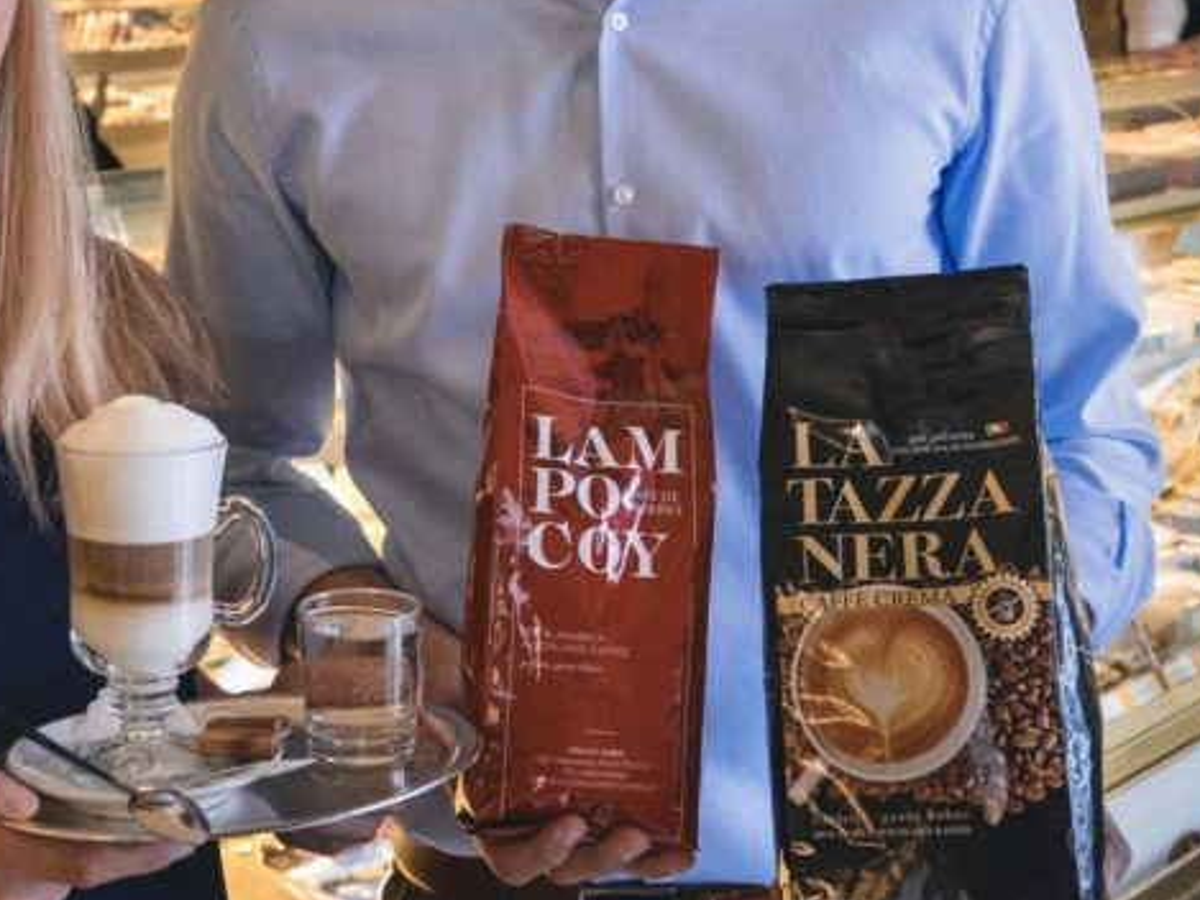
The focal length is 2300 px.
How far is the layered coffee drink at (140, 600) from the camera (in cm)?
119.3
